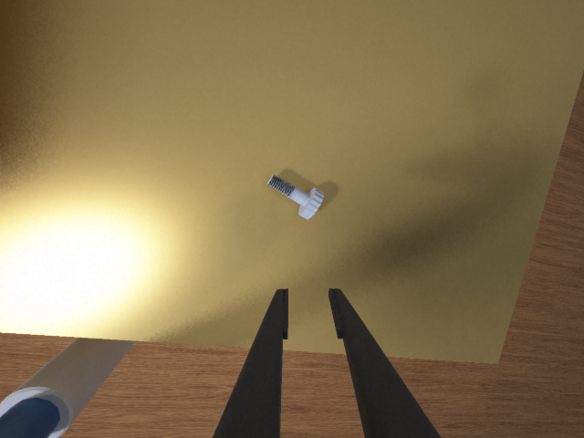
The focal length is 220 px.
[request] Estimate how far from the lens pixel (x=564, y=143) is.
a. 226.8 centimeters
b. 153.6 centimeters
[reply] b
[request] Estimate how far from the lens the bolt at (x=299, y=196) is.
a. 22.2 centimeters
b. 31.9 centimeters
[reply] b
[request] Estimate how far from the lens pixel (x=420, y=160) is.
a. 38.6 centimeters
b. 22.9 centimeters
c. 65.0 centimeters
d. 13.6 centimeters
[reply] a
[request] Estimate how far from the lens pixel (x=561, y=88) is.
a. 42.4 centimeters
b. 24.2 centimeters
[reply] a
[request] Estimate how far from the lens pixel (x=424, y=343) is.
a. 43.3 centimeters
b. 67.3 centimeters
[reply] a
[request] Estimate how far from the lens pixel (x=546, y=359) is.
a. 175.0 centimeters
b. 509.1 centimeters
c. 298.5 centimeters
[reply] a
